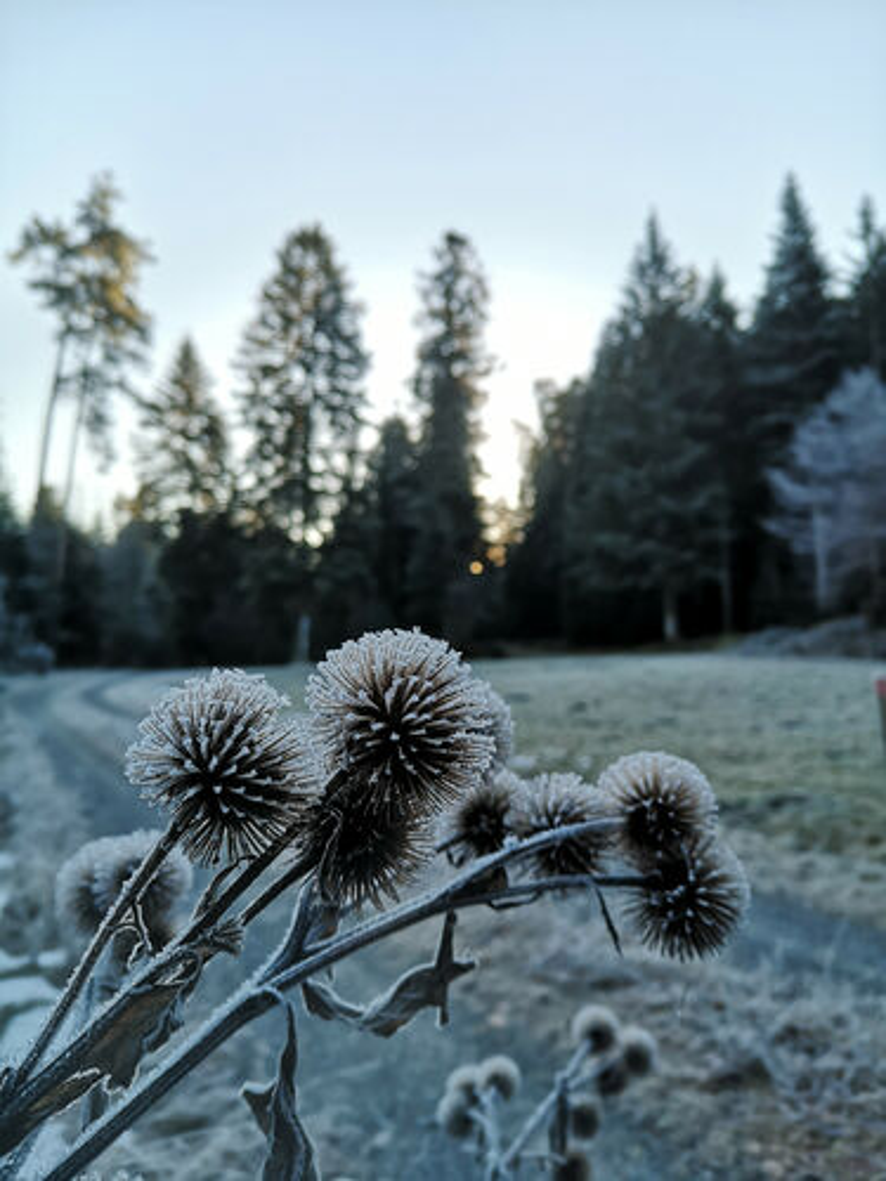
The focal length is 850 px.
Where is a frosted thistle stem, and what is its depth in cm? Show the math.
Position in the image: (98, 945)
Endpoints: (17, 1082), (173, 825)
Size in pixels = sqrt((173 - 17)^2 + (1082 - 825)^2) = 301 px
Actual size: about 5.2 cm
Distance from the camera = focal length * actual size / size in pixels = 850 * 5.2 / 301 = 14.7 cm
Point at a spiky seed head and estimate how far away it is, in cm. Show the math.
Position in the image: (402, 719)
Endpoints: (329, 653), (471, 785)
Size in pixels = sqrt((471 - 329)^2 + (785 - 653)^2) = 194 px
Actual size: about 3.7 cm
Distance from the camera = focal length * actual size / size in pixels = 850 * 3.7 / 194 = 16.2 cm
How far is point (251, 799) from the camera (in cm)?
15.2
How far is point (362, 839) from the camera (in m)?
0.165
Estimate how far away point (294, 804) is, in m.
0.157
